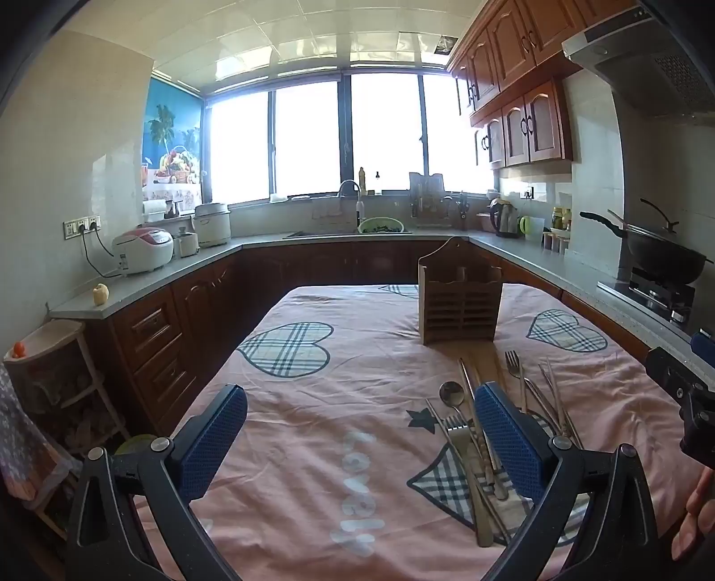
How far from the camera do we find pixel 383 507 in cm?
20.5

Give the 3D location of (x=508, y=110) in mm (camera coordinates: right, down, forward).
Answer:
(896, -1176, 1171)

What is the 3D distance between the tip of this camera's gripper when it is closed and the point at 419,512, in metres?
0.173

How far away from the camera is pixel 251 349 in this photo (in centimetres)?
48.9

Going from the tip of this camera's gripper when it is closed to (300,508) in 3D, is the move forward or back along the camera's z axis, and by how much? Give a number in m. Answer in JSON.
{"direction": "forward", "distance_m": 0.073}

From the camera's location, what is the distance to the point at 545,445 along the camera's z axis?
0.197 feet

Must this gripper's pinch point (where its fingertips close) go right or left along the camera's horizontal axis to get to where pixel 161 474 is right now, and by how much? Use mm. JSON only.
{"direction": "left", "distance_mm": 50}

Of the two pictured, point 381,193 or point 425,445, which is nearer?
point 425,445

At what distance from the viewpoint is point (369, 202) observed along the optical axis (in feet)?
6.395

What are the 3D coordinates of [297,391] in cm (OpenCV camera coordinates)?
(-8.6, 11.9, 37.6)

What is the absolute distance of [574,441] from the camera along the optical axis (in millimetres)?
228

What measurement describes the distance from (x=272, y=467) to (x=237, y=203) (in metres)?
2.269

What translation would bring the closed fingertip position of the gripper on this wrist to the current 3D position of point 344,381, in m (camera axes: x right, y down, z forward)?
(-0.020, 0.073, 0.266)

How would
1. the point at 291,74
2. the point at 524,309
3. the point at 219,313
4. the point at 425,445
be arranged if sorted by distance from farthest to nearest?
the point at 291,74, the point at 219,313, the point at 524,309, the point at 425,445

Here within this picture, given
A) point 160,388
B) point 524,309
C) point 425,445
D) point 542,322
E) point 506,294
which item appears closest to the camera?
point 425,445

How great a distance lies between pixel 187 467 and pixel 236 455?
0.254m

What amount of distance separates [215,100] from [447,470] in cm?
277.6

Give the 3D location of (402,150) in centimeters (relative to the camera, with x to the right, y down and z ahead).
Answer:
(35.7, -125.3, 196.8)

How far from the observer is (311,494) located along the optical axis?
8.66 inches

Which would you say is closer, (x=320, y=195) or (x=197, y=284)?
(x=197, y=284)

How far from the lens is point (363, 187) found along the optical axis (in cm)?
192.5

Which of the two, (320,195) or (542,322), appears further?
(320,195)

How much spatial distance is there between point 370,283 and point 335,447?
4.576 ft

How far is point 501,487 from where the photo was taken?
202 millimetres

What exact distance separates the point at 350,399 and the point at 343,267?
1.301 meters

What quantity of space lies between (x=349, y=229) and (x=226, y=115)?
1.545 m

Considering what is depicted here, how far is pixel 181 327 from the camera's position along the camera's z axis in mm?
1021
